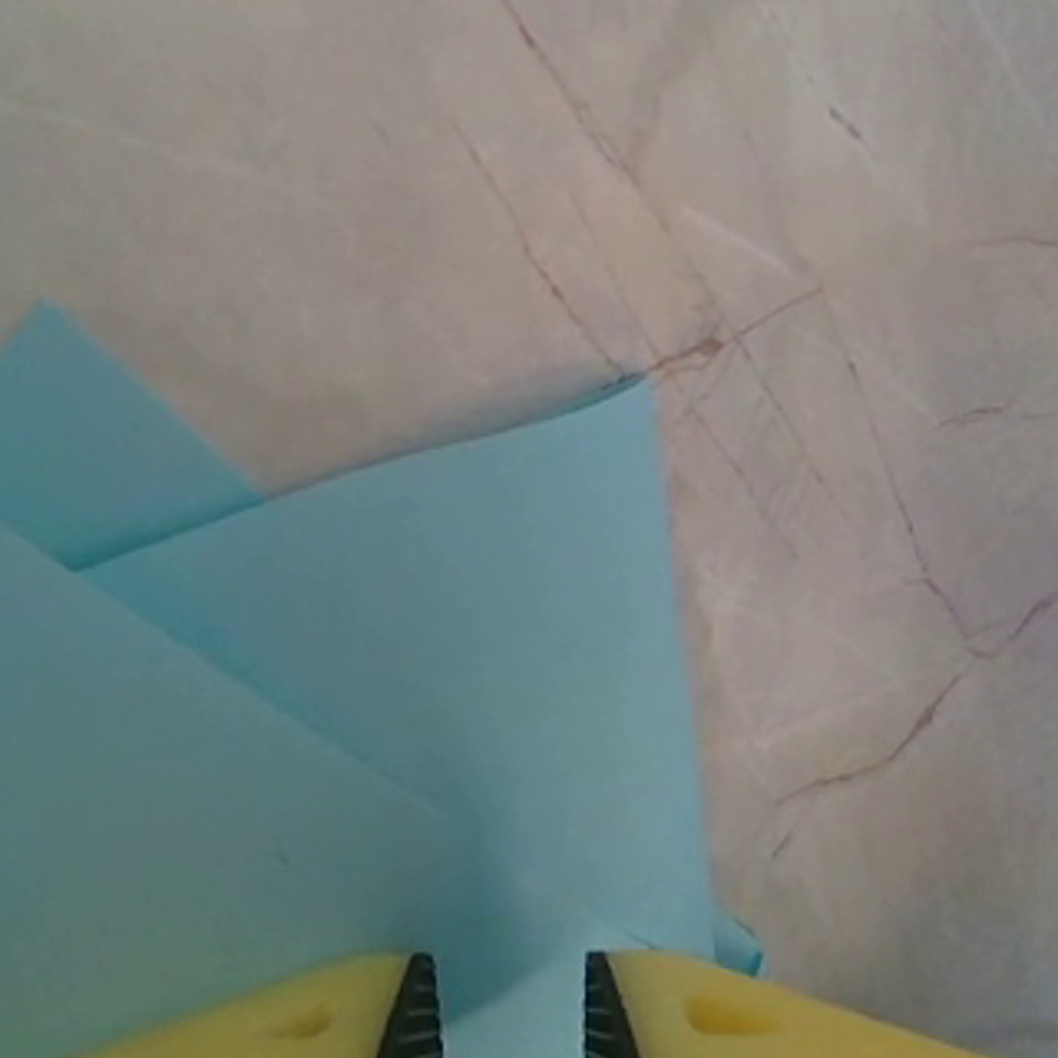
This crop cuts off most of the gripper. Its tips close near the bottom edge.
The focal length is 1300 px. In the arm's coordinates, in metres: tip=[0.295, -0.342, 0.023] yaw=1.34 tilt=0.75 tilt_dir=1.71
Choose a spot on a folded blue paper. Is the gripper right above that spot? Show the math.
Folded blue paper: at (285, 686)
Spot straight below the gripper: (460, 986)
Offset right in the image: about -0.014 m
Offset up in the image: about 0.026 m
Image right, in the arm's axes = (cos(yaw), sin(yaw)) = (cos(1.34), sin(1.34)) = (0.229, 0.973)
Image up, in the arm's axes = (-sin(yaw), cos(yaw)) = (-0.973, 0.229)
Move = offset right * image right + offset up * image up = -0.014 * (0.229, 0.973) + 0.026 * (-0.973, 0.229) = (-0.029, -0.008) m
Goal = tip + move = (0.295, -0.342) + (-0.029, -0.008) = (0.266, -0.350) m
Distance to move = sqrt((-0.029)^2 + (-0.008)^2) = 0.030 m
Lined up (within 0.02 m)? 0.030 >= 0.02, so no
